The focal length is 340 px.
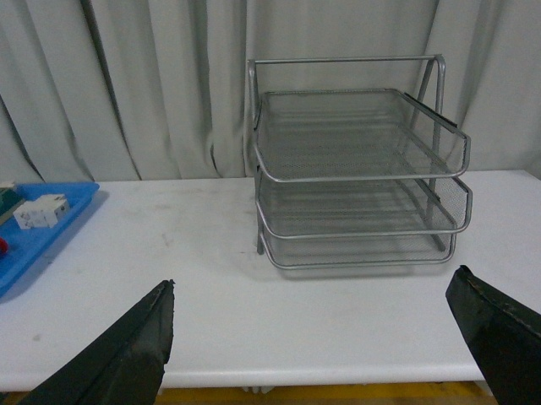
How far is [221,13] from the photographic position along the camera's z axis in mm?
547

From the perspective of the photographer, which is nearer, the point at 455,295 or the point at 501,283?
the point at 455,295

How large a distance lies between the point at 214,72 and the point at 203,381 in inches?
19.33

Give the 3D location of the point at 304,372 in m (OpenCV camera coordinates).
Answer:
(0.036, 0.176, 0.353)

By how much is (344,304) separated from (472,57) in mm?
530

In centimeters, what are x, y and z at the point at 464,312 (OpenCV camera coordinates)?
(5.4, 3.0, 9.4)

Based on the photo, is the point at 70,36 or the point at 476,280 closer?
the point at 476,280

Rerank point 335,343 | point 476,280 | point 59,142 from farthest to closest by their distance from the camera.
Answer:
point 59,142, point 335,343, point 476,280

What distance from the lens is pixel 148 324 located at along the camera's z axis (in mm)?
82

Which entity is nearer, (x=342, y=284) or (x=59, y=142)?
(x=342, y=284)

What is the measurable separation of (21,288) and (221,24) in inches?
19.99

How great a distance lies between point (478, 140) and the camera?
0.707 m

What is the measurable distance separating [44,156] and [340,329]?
2.242ft

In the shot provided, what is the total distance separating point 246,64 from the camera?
598mm

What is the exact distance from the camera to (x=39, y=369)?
1.215ft

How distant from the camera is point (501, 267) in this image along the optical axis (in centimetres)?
48.5

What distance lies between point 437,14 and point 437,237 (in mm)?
397

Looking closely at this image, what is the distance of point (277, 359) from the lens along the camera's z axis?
36.9 centimetres

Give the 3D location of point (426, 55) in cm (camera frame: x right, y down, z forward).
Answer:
(27.2, -26.6, 58.5)

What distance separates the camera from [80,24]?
558 mm

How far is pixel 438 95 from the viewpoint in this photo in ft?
1.992

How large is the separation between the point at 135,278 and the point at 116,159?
0.325 metres

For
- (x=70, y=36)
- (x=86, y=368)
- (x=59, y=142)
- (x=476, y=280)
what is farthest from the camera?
(x=59, y=142)
